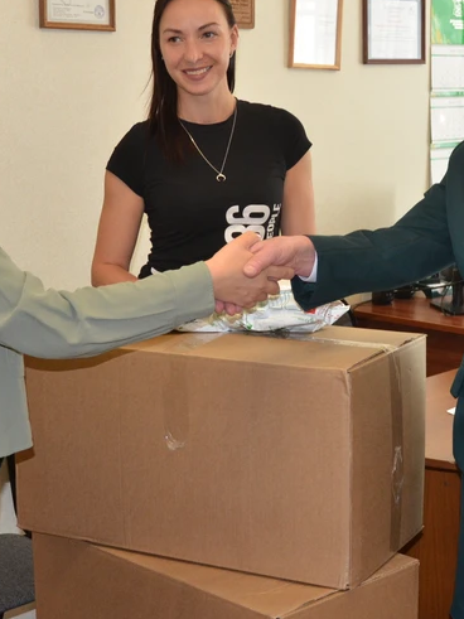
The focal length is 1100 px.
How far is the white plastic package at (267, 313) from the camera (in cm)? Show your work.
Edge pixels: (187, 323), (341, 322)
Physical size ≈ 24.5 cm
Size in pixels = √((341 − 187)² + (323 − 322)²) = 154 px
Distance from the camera = focal length × physical size ÷ size in pixels = 1100 × 24.5 ÷ 154 = 175.0 cm
